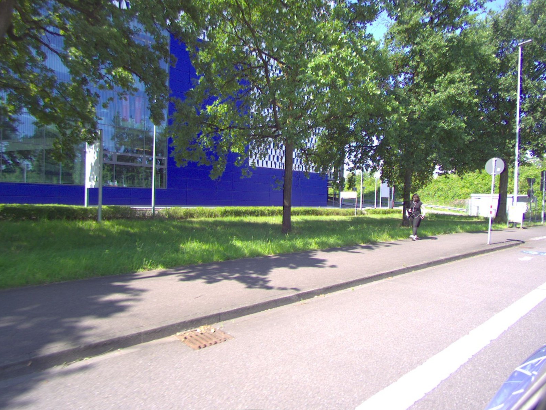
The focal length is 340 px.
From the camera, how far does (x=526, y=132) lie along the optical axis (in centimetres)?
2278

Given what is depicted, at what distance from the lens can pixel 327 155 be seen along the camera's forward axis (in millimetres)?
20105

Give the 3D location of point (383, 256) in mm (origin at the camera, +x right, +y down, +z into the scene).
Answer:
(2722, 1234, 8605)

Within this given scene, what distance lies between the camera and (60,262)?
5798 millimetres

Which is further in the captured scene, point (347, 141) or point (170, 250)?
point (347, 141)

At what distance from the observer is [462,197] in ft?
182

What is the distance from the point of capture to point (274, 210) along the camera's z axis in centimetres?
2304

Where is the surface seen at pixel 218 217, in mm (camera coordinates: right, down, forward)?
(-3106, 679, 18902)

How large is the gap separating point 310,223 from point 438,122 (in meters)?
7.98

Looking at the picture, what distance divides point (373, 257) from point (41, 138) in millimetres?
27267

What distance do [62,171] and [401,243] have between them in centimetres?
4265

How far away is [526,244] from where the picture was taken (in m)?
13.2

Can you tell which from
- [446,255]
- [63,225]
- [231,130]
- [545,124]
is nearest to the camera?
[446,255]

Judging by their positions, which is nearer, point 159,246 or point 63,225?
point 159,246

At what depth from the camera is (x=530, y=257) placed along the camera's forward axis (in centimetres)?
989

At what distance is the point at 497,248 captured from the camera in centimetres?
1148

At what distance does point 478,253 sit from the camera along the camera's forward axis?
10420 mm

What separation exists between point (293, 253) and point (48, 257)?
17.5 feet

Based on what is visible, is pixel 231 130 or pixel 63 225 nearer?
pixel 63 225

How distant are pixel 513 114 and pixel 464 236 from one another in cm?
1675

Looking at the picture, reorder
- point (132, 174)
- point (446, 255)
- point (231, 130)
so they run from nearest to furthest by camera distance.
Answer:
point (446, 255) → point (231, 130) → point (132, 174)

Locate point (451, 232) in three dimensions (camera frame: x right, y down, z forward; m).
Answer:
(7.73, 1.15, 15.17)

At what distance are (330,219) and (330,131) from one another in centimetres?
549
